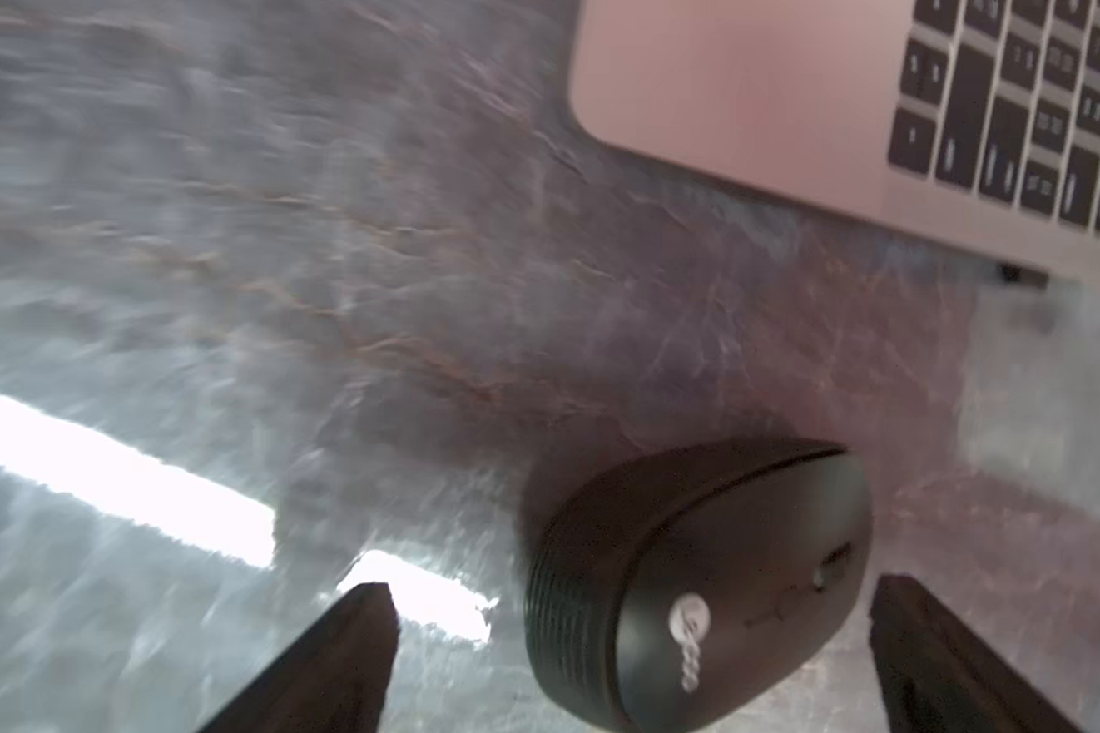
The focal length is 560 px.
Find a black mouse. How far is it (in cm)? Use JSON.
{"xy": [695, 583], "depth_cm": 11.8}
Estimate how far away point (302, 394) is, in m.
0.121
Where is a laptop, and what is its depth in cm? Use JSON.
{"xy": [1061, 39], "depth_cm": 18.1}
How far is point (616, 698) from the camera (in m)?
0.113
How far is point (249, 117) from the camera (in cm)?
11.4
